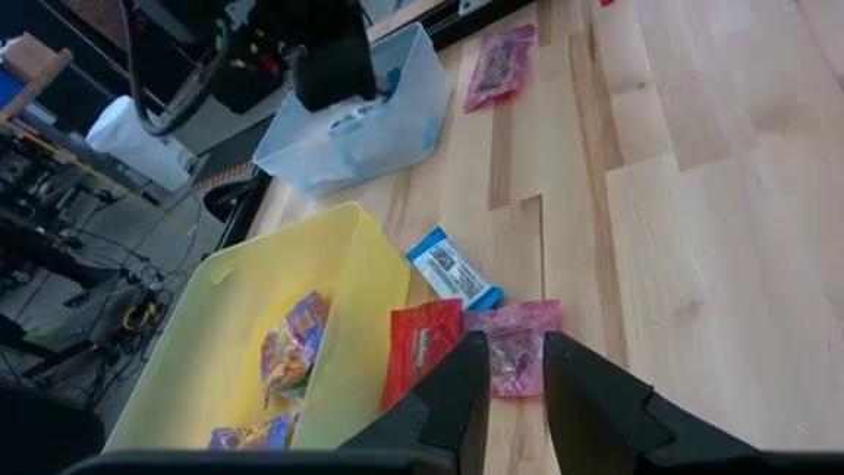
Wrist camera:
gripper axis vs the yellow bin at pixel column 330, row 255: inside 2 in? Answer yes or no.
No.
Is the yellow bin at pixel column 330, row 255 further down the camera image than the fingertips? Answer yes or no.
No.
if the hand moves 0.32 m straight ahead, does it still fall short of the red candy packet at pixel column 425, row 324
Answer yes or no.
No.
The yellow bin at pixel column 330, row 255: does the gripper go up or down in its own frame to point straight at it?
Down.
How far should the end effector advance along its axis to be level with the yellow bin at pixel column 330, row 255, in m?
0.254 m.
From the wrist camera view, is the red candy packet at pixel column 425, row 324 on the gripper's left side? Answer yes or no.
Yes.
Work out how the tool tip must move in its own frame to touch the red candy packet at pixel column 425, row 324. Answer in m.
0.040 m left, 0.078 m down, 0.169 m forward.
